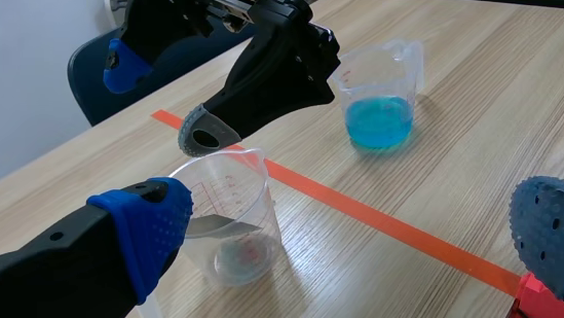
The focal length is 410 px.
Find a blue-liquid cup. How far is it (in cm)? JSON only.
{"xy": [381, 103], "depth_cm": 41.2}
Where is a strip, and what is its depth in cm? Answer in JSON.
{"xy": [493, 275], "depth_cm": 31.3}
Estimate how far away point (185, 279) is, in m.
0.362
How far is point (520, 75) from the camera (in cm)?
51.7
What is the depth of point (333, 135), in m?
0.486
